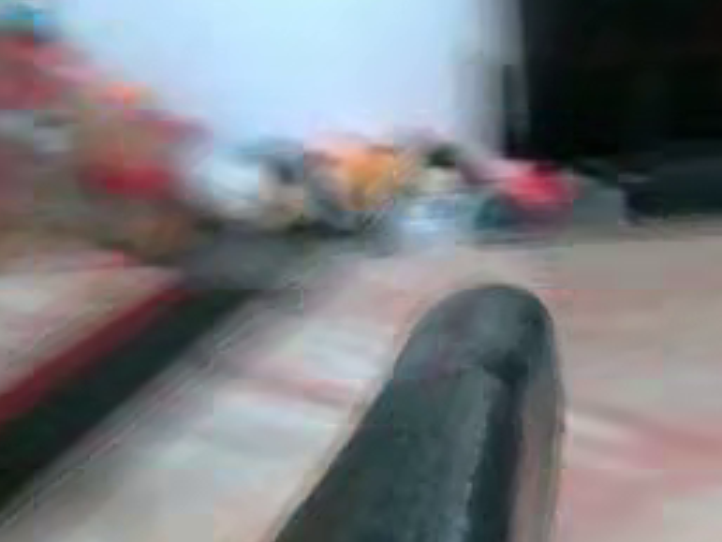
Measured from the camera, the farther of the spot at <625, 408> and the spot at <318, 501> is the spot at <625, 408>.
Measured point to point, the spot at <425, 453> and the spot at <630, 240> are 30.9 inches apart.
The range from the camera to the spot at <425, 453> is 2.7 inches.
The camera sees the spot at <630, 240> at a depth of 32.6 inches.
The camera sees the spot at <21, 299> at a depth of 36.9 inches.
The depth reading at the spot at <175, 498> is 19.0 inches.
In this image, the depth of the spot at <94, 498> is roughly 19.8 inches.
